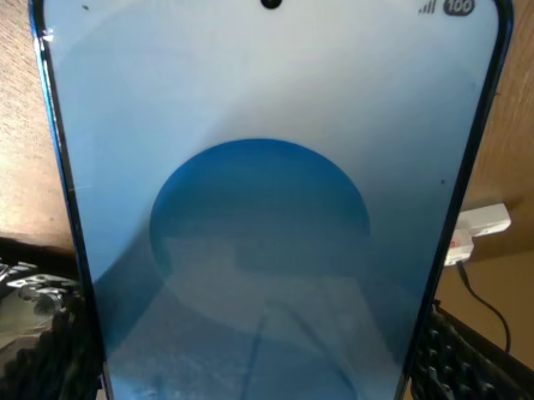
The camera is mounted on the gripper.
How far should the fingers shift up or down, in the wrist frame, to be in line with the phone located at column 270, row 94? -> Up: 57 mm.
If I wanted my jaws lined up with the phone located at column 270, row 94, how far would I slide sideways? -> Right: 2 mm.
